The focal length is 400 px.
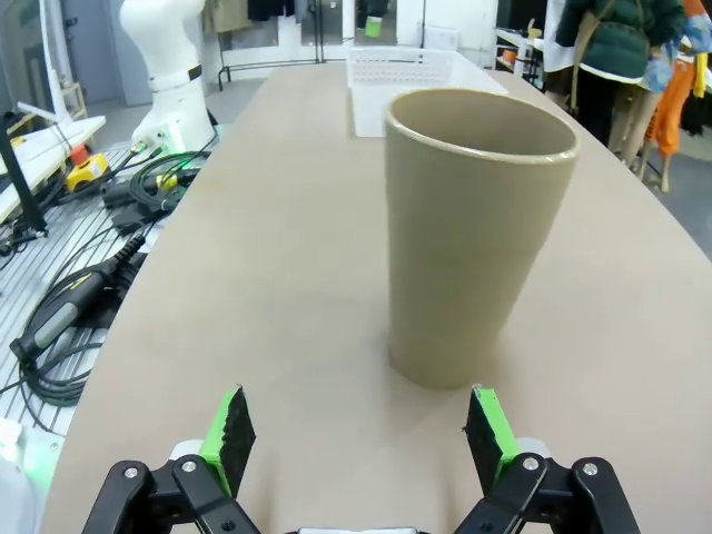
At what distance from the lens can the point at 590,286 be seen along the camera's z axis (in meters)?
0.304

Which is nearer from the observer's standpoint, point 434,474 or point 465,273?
point 465,273

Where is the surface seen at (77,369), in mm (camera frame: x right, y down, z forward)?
(-348, 109, 410)

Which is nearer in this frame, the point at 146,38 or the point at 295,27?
the point at 146,38

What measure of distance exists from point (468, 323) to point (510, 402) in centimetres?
7.8

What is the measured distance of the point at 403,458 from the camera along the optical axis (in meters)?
0.206

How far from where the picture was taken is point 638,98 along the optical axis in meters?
1.603

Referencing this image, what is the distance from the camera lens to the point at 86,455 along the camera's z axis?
196 mm

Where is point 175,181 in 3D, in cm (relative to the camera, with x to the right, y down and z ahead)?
(-34.2, -18.8, 69.4)

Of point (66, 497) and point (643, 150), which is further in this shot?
point (643, 150)

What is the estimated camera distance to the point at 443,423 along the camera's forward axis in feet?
0.727

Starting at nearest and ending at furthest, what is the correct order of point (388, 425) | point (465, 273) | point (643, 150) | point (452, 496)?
point (465, 273) → point (452, 496) → point (388, 425) → point (643, 150)

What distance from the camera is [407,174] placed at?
0.491 ft

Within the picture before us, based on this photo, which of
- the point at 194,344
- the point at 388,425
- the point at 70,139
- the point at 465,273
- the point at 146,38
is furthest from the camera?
the point at 70,139

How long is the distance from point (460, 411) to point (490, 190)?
144mm

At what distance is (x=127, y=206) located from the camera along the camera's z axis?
0.667 m

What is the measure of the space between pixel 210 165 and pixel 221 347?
0.292m

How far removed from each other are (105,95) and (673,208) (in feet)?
18.080

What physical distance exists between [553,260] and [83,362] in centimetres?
53.8

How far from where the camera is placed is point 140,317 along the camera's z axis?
282 millimetres

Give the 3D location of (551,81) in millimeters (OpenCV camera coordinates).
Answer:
(1110, -1143, 1927)

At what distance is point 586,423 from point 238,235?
317mm

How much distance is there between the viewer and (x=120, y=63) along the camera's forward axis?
3.298 metres
